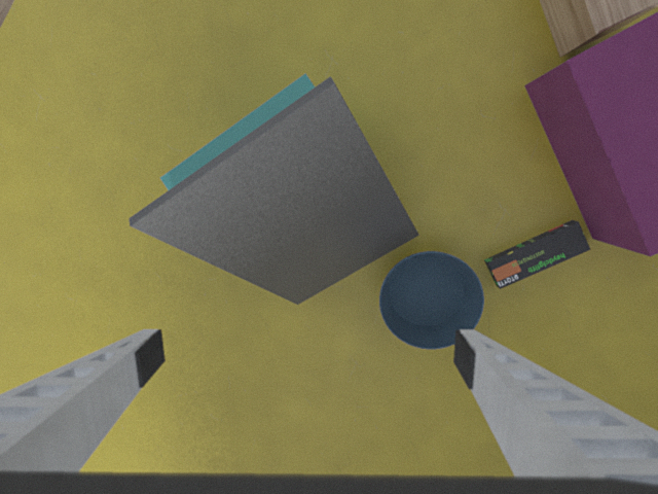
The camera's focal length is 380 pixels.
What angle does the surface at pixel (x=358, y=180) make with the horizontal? Approx. 53 degrees
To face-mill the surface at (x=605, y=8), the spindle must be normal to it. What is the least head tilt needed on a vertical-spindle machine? Approx. 0 degrees
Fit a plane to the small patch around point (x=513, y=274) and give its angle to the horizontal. Approx. 0 degrees
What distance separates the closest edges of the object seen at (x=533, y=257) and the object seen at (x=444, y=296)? Approx. 2.2 centimetres
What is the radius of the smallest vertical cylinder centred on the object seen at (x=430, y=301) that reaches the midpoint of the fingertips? Approx. 10.8 centimetres
